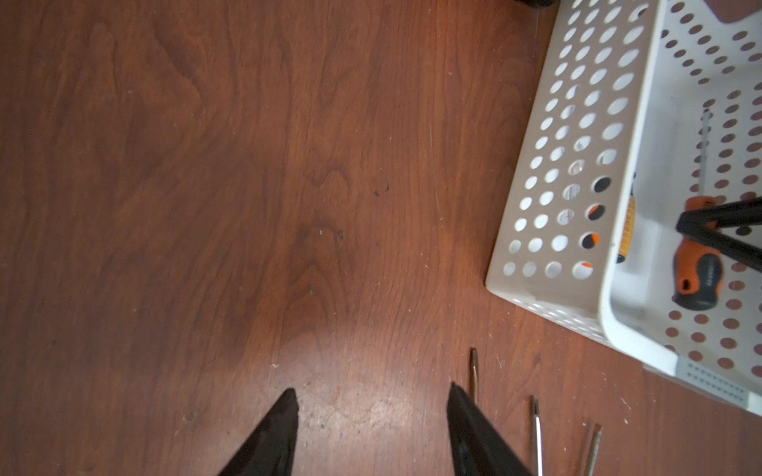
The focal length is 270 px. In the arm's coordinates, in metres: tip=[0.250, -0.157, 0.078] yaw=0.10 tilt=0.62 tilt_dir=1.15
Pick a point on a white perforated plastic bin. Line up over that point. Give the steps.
White perforated plastic bin: pixel (647, 62)
Going straight down, the gripper lands at: (334, 341)
Offset right in the picture ≈ 0.148 m
Offset up in the picture ≈ 0.142 m
Picture right, in the arm's axes = (cos(yaw), sin(yaw)) = (cos(0.10), sin(0.10)) = (0.995, 0.100)
Picture up, in the arm's axes = (-sin(yaw), cos(yaw)) = (-0.100, 0.995)
Move = offset right × picture right + offset up × picture up = 0.148 × (0.995, 0.100) + 0.142 × (-0.100, 0.995) = (0.133, 0.156) m
New position = tip + move = (0.250, -0.157) + (0.133, 0.156) = (0.383, -0.001) m
Distance to move = √(0.133² + 0.156²) = 0.205 m
Lined up before moving (within 0.02 m)? 0.205 ≥ 0.02, so no
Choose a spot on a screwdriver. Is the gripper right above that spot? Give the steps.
Screwdriver: pixel (691, 261)
Going straight down, the gripper lands at: (334, 341)
Offset right in the picture ≈ 0.311 m
Offset up in the picture ≈ 0.042 m
Picture right, in the arm's axes = (cos(yaw), sin(yaw)) = (cos(0.10), sin(0.10)) = (0.995, 0.100)
Picture up, in the arm's axes = (-sin(yaw), cos(yaw)) = (-0.100, 0.995)
Move = offset right × picture right + offset up × picture up = 0.311 × (0.995, 0.100) + 0.042 × (-0.100, 0.995) = (0.305, 0.073) m
New position = tip + move = (0.250, -0.157) + (0.305, 0.073) = (0.555, -0.084) m
Distance to move = √(0.305² + 0.073²) = 0.314 m
Lined up (within 0.02 m)? 0.314 ≥ 0.02, so no
